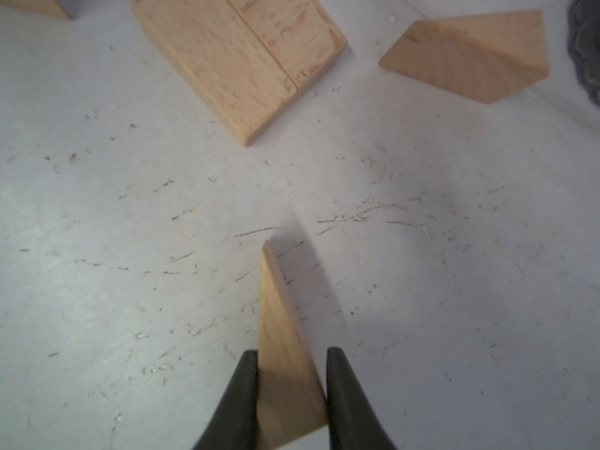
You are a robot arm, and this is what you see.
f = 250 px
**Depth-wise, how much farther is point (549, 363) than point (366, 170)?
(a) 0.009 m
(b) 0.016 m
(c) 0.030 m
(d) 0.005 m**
(c)

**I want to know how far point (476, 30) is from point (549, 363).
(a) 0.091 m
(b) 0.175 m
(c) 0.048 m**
(b)

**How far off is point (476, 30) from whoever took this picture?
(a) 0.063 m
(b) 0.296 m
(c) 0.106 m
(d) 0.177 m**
(c)

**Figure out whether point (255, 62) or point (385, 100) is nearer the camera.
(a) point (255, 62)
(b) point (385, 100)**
(a)

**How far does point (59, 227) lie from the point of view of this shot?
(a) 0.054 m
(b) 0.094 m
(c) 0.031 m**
(b)

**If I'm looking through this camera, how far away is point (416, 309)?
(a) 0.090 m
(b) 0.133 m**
(b)

